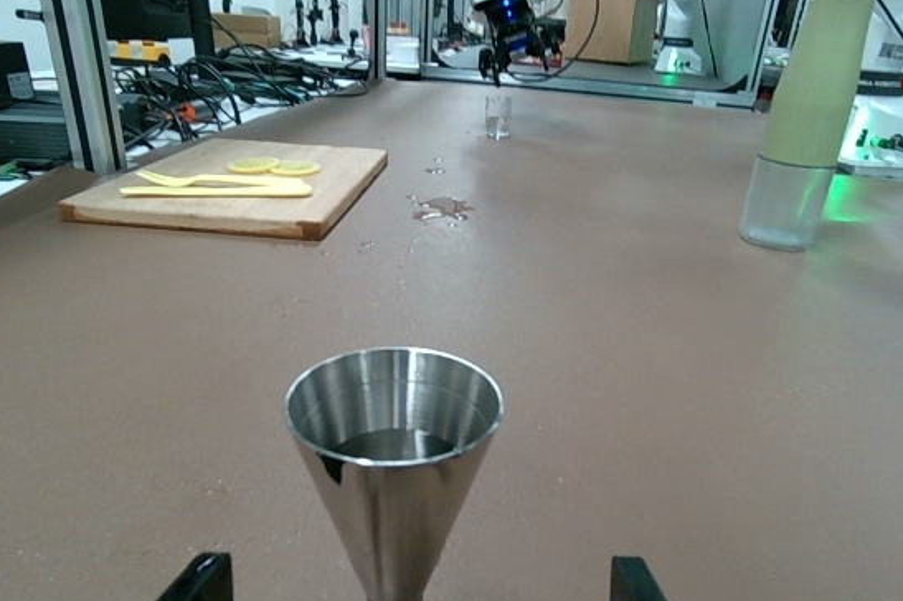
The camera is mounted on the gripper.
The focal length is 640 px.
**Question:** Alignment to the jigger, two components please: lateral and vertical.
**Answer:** left: 0.7 centimeters and up: 3.7 centimeters

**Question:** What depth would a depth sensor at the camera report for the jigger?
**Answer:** 16.1 centimeters

